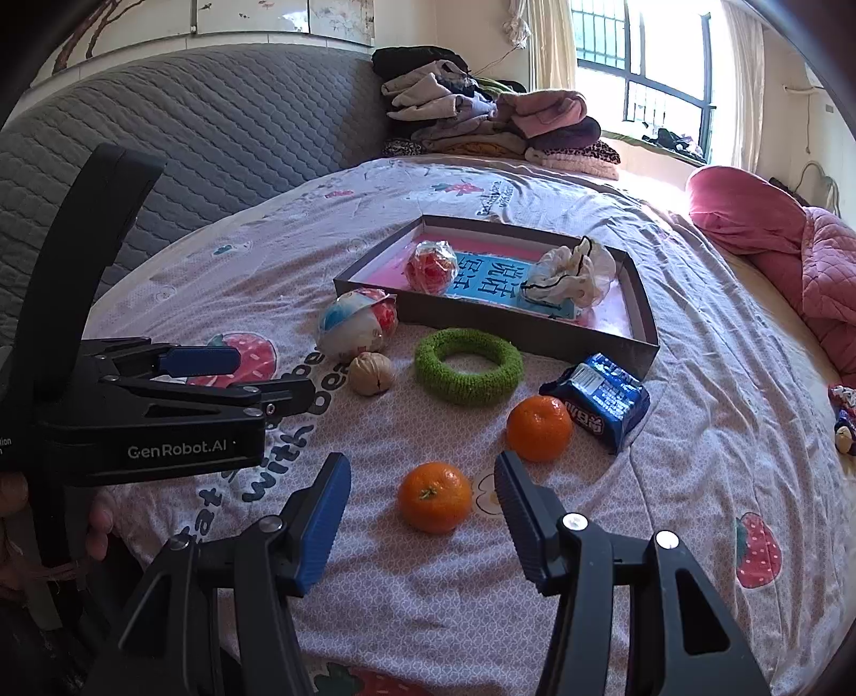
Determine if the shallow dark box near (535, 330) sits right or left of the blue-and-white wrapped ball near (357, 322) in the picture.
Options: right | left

right

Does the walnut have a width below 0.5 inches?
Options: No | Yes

No

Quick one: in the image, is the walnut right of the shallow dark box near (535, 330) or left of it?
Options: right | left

left

